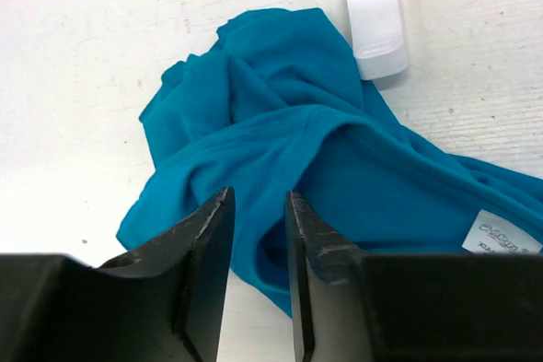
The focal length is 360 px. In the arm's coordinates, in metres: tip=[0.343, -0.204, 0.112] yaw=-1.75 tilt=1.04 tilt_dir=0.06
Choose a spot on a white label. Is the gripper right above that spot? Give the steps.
White label: at (492, 235)
Where the gripper would land: (276, 196)
Error right in the picture: about 0.091 m
Error up in the picture: about -0.017 m
Picture right, in the arm's axes = (cos(yaw), sin(yaw)) = (cos(-1.75), sin(-1.75)) = (-0.178, -0.984)
Picture up, in the arm's axes = (-sin(yaw), cos(yaw)) = (0.984, -0.178)
Move = error right * picture right + error up * picture up = 0.091 * (-0.178, -0.984) + (-0.017) * (0.984, -0.178) = (-0.033, -0.087) m
Goal = tip + move = (0.343, -0.204) + (-0.033, -0.087) = (0.310, -0.291) m
Length of the move = sqrt((-0.033)^2 + (-0.087)^2) = 0.093 m
Lined up (within 0.02 m)? 0.093 >= 0.02, so no
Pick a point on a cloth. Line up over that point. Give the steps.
Cloth: at (270, 115)
Where the gripper would land: (276, 196)
Error right in the picture: about -0.007 m
Error up in the picture: about 0.040 m
Picture right, in the arm's axes = (cos(yaw), sin(yaw)) = (cos(-1.75), sin(-1.75)) = (-0.178, -0.984)
Picture up, in the arm's axes = (-sin(yaw), cos(yaw)) = (0.984, -0.178)
Move = error right * picture right + error up * picture up = -0.007 * (-0.178, -0.984) + 0.040 * (0.984, -0.178) = (0.041, 0.000) m
Goal = tip + move = (0.343, -0.204) + (0.041, 0.000) = (0.384, -0.204) m
Length of the move = sqrt(0.041^2 + 0.000^2) = 0.041 m
Lined up to begin with (within 0.02 m)? 0.041 >= 0.02, so no
